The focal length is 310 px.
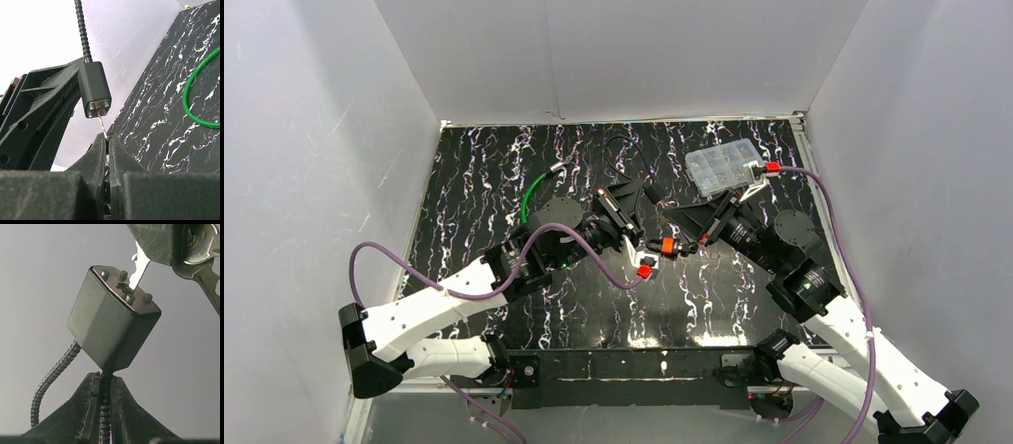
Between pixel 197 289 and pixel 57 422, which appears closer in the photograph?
pixel 57 422

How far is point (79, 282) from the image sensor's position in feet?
2.299

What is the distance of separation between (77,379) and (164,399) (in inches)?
7.50

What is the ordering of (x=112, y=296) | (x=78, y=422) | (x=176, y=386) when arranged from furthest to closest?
1. (x=176, y=386)
2. (x=112, y=296)
3. (x=78, y=422)

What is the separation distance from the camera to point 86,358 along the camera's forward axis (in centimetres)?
67.6

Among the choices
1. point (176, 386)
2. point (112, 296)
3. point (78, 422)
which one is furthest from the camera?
point (176, 386)

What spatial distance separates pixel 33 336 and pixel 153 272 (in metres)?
0.302

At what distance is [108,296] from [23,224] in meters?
0.673

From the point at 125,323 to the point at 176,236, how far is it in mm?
35

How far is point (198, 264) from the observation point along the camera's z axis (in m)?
0.105

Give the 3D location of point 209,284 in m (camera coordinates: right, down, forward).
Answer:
(0.033, -0.016, 0.105)

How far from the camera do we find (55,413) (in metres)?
0.094

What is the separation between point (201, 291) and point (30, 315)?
38.2 cm

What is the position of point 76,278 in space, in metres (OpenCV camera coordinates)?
(-0.074, -0.124, 0.702)

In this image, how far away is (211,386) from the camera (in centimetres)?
67.3

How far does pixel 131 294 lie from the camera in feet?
0.393

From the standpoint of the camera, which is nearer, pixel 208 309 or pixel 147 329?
pixel 147 329

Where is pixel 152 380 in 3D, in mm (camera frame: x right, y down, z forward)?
(91, 100, 673)

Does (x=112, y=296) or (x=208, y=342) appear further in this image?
(x=208, y=342)

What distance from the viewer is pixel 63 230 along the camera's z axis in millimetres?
717

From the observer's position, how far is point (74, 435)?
75 mm

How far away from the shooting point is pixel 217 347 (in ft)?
2.249

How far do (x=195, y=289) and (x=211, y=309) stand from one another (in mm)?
58
